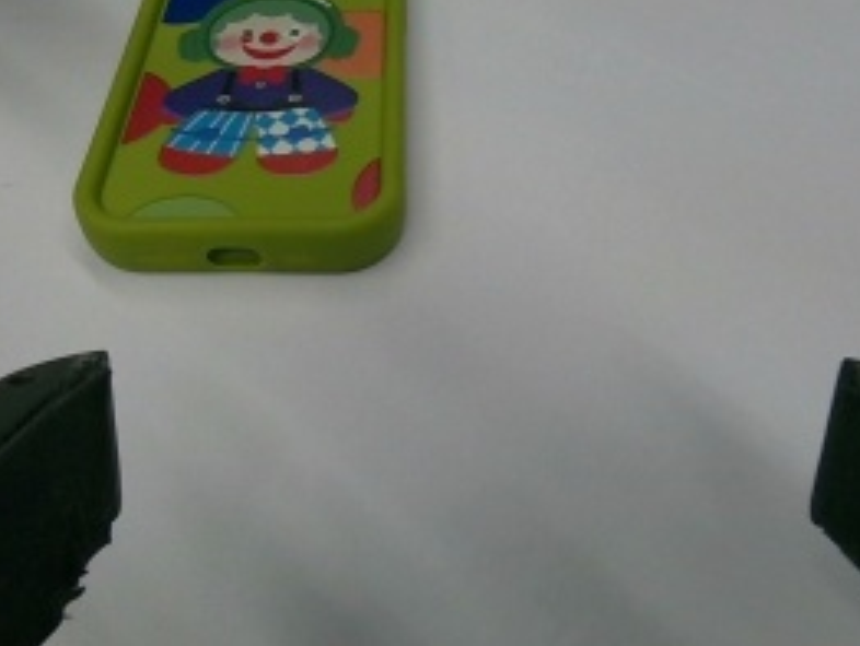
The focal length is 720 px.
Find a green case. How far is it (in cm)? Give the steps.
Location: (241, 175)
Endpoints: (109, 100), (402, 100)
Span in pixels = 402 - 109 = 293 px
Real span: about 7.4 cm
Depth = focal length * real span / span in pixels = 720 * 7.4 / 293 = 18.2 cm
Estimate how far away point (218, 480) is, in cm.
13.6
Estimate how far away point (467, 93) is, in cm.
19.7
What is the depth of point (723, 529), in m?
0.13
